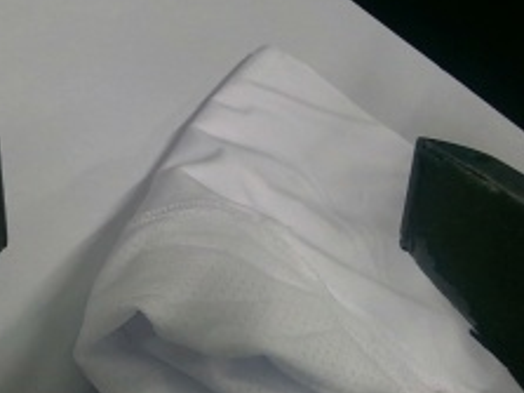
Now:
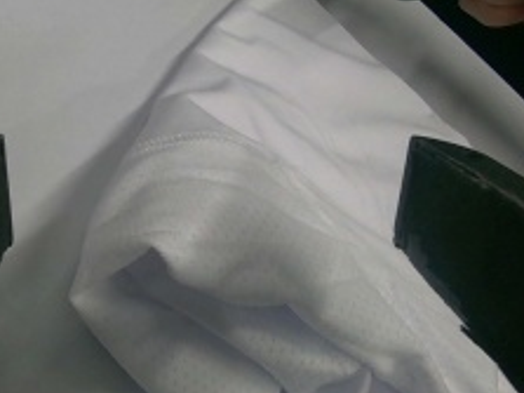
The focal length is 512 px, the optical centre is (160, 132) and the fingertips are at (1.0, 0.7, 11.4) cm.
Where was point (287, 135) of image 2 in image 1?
[280, 197]
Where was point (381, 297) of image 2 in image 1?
[357, 345]
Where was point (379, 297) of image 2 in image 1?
[355, 345]
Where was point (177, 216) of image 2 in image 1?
[163, 281]
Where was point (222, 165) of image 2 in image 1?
[207, 232]
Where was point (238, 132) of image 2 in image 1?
[227, 199]
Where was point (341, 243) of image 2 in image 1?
[319, 297]
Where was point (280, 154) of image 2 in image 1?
[271, 216]
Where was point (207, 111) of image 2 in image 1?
[200, 181]
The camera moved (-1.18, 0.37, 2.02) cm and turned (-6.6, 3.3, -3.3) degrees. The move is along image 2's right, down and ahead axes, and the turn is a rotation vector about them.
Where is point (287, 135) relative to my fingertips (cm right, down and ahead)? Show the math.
In image 1: (280, 197)
Lens distortion: small
With the camera's turn undone = (280, 197) rotated by (6.6, -3.3, 3.3) degrees = (246, 143)
Disparity in x = 246 - 287 = -41 px
Pixels from centre = 246 - 160 = 86 px
Depth = (focal length · move right - pixels from centre · move ahead) / disparity = (512 · (-1.18) - 86 · 2.02) / (-41) = (-604.16 - 173.72) / (-41) = -777.88 / (-41) = 19.0 cm
Right of the camera = (x - centre x) · depth / focal length = (287 - 160) · 19.0 / 512 = 4.7 cm
Down from the camera = (y - centre y) · depth / focal length = (135 - 132) · 19.0 / 512 = 0.1 cm
From the fingertips = (right, down, depth) - fingertips = (4.7, 0.1, 19.0) - (1.0, 0.7, 11.4) = (3.7, -0.6, 7.6) cm
Is that point where the fingertips would close? no
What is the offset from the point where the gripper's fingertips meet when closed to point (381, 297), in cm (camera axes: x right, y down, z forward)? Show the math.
In image 1: (357, 345)
Lens distortion: small
With the camera's turn undone = (357, 345) rotated by (6.6, -3.3, 3.3) degrees = (307, 285)
Disparity in x = 307 - 381 = -74 px
Pixels from centre = 307 - 160 = 147 px
Depth = (focal length · move right - pixels from centre · move ahead) / disparity = (512 · (-1.18) - 147 · 2.02) / (-74) = (-604.16 - 296.94) / (-74) = -901.1 / (-74) = 12.2 cm
Right of the camera = (x - centre x) · depth / focal length = (381 - 160) · 12.2 / 512 = 5.3 cm
Down from the camera = (y - centre y) · depth / focal length = (297 - 132) · 12.2 / 512 = 3.9 cm
From the fingertips = (right, down, depth) - fingertips = (5.3, 3.9, 12.2) - (1.0, 0.7, 11.4) = (4.3, 3.2, 0.8) cm
Is that point where the fingertips would close? no
